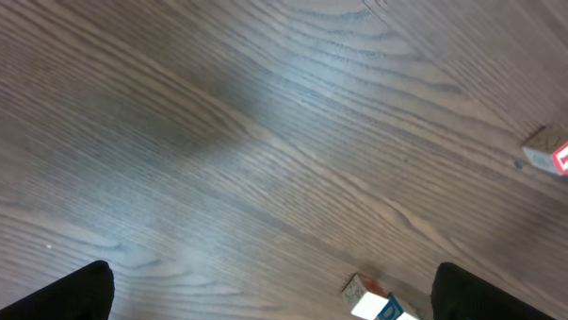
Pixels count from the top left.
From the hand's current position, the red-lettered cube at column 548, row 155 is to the right.
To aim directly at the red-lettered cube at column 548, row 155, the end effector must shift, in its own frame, down.
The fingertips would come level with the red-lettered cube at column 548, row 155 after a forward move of 188 millimeters.
